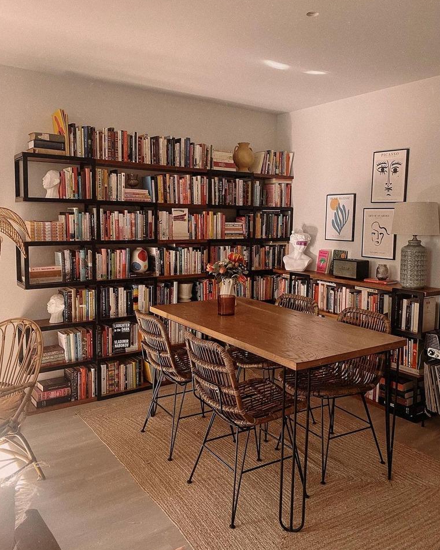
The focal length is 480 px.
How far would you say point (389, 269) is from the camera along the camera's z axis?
442cm

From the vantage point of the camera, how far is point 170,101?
4.72 metres

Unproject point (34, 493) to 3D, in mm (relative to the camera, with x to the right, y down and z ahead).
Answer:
(-1069, 1257, 2795)

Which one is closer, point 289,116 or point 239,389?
point 239,389

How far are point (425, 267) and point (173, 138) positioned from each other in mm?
2536

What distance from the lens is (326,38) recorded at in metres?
3.16

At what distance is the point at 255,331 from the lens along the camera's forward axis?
3.03 m

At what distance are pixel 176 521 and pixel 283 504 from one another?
1.98ft

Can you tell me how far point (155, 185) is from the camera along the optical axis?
4.43 meters

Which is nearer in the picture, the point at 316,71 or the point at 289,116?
the point at 316,71

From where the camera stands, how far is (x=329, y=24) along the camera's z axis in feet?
9.62

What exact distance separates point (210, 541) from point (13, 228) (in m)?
2.41

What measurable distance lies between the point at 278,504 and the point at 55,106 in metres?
3.49

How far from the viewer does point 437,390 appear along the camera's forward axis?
3.70 meters

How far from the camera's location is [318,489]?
287 cm

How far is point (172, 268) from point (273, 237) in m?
1.32

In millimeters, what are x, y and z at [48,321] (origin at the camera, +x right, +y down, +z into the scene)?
(-1443, 392, 4089)

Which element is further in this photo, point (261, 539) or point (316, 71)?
point (316, 71)

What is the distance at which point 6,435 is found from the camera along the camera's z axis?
272cm

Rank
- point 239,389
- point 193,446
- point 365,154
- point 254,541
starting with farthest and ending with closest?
point 365,154 → point 193,446 → point 239,389 → point 254,541

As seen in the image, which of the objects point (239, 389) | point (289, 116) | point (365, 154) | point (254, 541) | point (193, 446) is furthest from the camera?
point (289, 116)

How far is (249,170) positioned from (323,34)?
2.22m

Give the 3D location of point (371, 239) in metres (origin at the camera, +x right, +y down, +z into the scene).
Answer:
(1.42, -0.33, 4.55)
